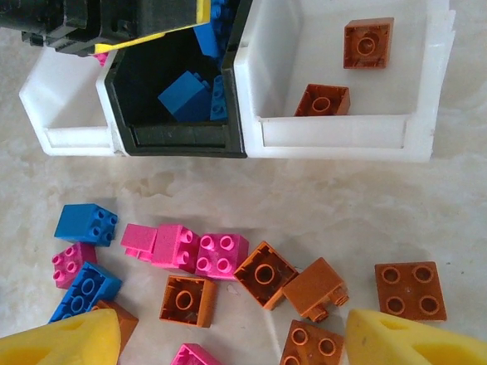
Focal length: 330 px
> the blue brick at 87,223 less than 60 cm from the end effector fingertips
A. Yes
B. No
A.
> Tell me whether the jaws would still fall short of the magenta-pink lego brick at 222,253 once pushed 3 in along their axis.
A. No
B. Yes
B.
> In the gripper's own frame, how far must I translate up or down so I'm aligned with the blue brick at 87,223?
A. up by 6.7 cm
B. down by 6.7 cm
B.
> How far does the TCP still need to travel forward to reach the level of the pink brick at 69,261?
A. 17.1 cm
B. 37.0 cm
A.
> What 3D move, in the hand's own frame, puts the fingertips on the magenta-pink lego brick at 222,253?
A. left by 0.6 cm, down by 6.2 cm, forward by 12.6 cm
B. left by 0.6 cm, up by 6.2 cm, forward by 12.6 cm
A.
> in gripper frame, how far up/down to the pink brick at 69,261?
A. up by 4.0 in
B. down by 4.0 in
B.
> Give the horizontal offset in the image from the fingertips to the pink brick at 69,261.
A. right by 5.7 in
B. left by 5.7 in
B.
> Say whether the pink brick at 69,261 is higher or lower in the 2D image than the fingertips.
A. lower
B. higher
B.
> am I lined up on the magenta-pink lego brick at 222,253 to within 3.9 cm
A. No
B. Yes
A.
